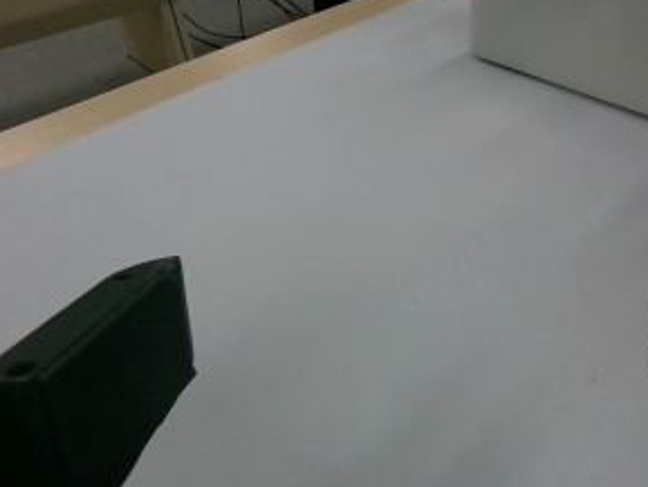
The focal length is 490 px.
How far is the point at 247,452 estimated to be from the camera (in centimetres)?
19.5

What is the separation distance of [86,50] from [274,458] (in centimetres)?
219.5

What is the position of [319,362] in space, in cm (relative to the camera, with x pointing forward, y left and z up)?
(22.0, 0.1, -5.3)

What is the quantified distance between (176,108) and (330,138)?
13.0cm

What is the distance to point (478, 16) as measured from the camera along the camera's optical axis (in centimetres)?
37.9

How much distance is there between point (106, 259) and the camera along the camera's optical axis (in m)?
0.278

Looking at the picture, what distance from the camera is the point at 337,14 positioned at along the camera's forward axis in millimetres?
550

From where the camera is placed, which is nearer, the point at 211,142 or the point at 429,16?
the point at 211,142

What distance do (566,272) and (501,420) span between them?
92 millimetres

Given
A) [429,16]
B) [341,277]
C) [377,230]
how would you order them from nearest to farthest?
[341,277]
[377,230]
[429,16]

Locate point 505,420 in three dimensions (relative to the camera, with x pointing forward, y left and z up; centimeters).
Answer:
(19.1, -7.4, -7.2)

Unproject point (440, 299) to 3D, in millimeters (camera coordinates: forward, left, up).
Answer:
(237, -58, -28)

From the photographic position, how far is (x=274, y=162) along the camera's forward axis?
1.085 ft

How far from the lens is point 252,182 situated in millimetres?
317

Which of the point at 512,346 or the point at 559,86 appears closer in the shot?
the point at 512,346

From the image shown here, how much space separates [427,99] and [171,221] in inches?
8.31

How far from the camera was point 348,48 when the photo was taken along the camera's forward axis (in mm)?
450

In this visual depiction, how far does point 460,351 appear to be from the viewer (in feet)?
0.706

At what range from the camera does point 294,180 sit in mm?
315

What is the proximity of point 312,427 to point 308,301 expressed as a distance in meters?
0.064

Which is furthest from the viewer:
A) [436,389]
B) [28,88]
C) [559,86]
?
[28,88]

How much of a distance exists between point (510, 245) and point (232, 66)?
13.42 inches

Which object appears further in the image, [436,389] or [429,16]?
[429,16]
